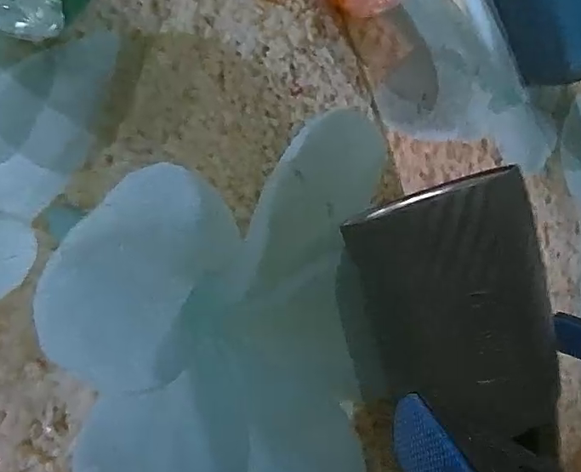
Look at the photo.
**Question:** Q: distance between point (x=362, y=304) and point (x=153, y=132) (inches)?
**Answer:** Straight line: 4.5in.

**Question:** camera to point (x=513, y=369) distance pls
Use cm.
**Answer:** Approximately 17.5cm.

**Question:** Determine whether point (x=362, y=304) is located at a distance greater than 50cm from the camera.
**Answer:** no

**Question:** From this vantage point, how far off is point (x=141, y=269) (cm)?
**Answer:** Close to 19.1cm.

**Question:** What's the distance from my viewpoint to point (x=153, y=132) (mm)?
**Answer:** Roughly 200mm.

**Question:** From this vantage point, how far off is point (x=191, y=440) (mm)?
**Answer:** 190mm or so.

